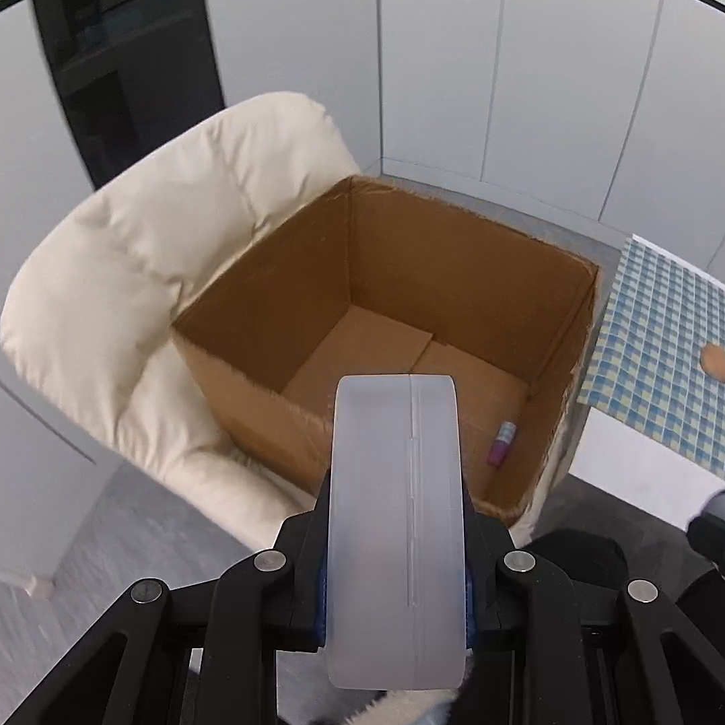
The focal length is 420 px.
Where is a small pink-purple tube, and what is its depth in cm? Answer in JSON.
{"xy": [502, 443], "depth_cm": 47.0}
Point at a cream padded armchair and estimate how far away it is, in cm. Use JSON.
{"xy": [124, 301], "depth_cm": 34.1}
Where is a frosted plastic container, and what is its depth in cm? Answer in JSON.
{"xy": [398, 530], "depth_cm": 7.8}
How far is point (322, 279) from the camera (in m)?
0.492
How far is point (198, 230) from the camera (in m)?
0.414
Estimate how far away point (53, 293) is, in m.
0.279
